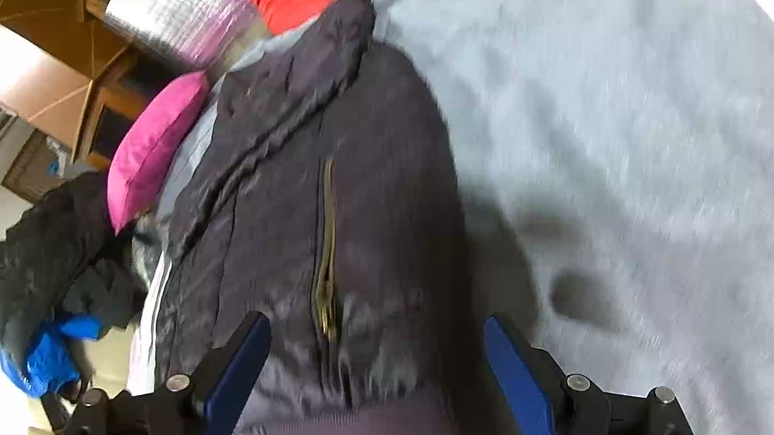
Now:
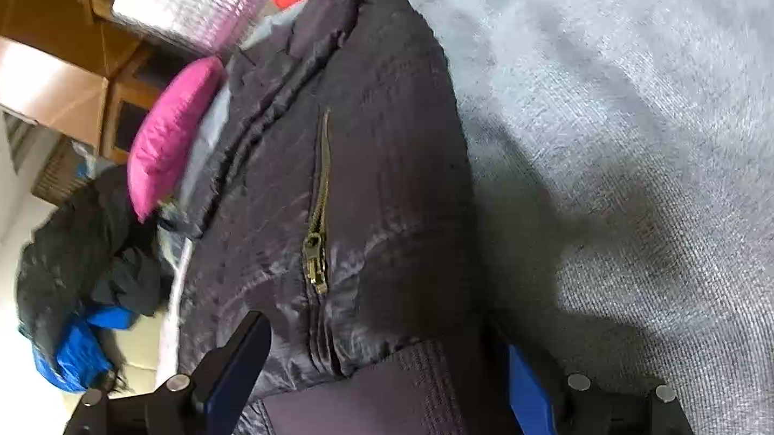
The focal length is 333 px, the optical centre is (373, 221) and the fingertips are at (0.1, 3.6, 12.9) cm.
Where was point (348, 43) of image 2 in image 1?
[350, 93]
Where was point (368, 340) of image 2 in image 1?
[384, 382]
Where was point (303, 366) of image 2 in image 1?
[314, 398]
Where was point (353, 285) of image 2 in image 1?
[369, 338]
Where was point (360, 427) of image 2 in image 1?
out of view
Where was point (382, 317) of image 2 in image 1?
[397, 365]
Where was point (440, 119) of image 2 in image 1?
[443, 198]
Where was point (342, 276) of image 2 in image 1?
[357, 327]
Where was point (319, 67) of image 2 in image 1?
[317, 110]
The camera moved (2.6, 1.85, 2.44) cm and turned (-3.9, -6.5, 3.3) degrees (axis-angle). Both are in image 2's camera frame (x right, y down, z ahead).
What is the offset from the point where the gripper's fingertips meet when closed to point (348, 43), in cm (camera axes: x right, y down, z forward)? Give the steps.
Same point in image 1: (350, 93)
Lens distortion: significant, but it mostly cancels in the depth
Corrected for the turn = (350, 93) rotated by (3.9, 6.5, -3.3) degrees = (380, 67)
Parallax in x = 380 - 348 = 32 px
Pixels from centre = 380 - 373 = 7 px
Depth = (focal length × move right - pixels from centre × move ahead) / parallax = (333 × 2.6 - 7 × 2.44) / 32 = (865.8 - 17.08) / 32 = 848.72 / 32 = 26.5 cm
Right of the camera ≈ -2.2 cm
Down from the camera ≈ -15.8 cm
Offset = (right, down, depth) - fingertips = (-2.2, -15.8, 26.5) - (0.1, 3.6, 12.9) = (-2.3, -19.4, 13.6) cm
Between the fingers? no
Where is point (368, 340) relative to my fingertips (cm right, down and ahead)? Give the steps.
Same point in image 1: (384, 382)
Lens distortion: small
Corrected for the turn = (384, 382) rotated by (3.9, 6.5, -3.3) degrees = (430, 355)
Parallax in x = 430 - 368 = 62 px
Pixels from centre = 430 - 373 = 57 px
Depth = (focal length × move right - pixels from centre × move ahead) / parallax = (333 × 2.6 - 57 × 2.44) / 62 = (865.8 - 139.08) / 62 = 726.72 / 62 = 11.7 cm
Right of the camera ≈ -0.2 cm
Down from the camera ≈ 4.4 cm
Offset = (right, down, depth) - fingertips = (-0.2, 4.4, 11.7) - (0.1, 3.6, 12.9) = (-0.3, 0.8, -1.2) cm
Between the fingers? yes
